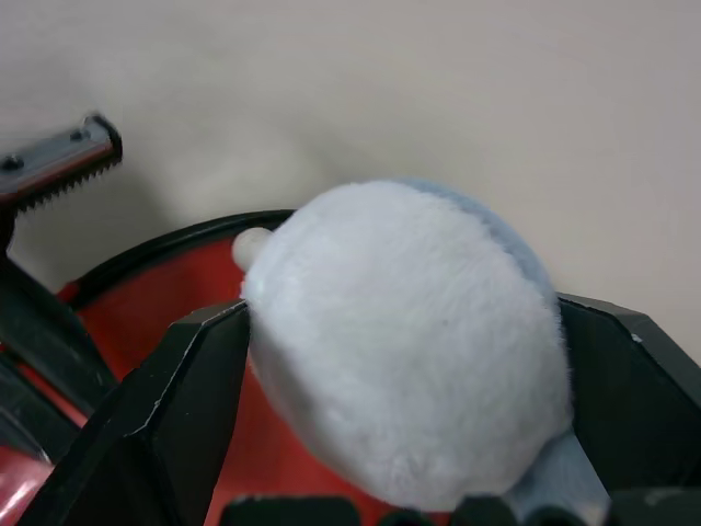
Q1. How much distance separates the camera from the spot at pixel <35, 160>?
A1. 5.1 inches

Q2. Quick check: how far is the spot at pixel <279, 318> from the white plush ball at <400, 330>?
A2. 1.0 inches

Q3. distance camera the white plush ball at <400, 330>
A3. 3.1 inches

